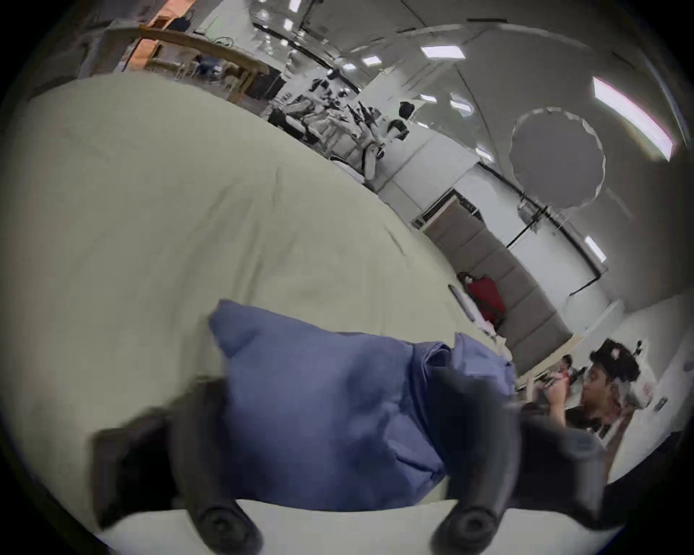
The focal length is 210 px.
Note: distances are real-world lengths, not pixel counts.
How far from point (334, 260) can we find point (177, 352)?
190mm

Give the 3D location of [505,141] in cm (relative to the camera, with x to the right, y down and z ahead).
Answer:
(566.5, -490.9, 479.6)

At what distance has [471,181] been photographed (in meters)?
6.37

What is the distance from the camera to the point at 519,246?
5.41m

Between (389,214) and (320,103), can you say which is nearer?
(389,214)

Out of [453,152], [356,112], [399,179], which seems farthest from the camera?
[399,179]

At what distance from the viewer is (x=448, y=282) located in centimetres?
76.8

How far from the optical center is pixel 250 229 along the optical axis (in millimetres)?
172

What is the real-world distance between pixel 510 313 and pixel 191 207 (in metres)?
1.20

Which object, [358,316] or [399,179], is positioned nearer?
[358,316]

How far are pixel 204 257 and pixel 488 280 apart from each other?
1.13 meters

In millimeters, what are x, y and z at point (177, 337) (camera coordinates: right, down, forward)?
(-85, 30, 77)

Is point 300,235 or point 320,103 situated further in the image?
point 320,103

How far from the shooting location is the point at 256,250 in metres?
0.16

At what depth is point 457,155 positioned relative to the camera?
96.33 inches

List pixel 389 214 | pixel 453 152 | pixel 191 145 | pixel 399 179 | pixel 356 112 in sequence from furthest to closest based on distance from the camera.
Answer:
pixel 399 179, pixel 453 152, pixel 356 112, pixel 389 214, pixel 191 145

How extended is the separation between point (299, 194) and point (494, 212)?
7.79 m

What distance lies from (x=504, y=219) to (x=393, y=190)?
16.968ft

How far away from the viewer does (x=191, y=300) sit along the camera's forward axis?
9.5 cm

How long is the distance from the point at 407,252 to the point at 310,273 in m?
0.45

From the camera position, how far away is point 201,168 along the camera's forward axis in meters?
0.18

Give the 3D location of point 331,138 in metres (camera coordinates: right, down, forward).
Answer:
(-0.316, -2.876, 3.582)

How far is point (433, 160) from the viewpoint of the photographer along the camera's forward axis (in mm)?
2731
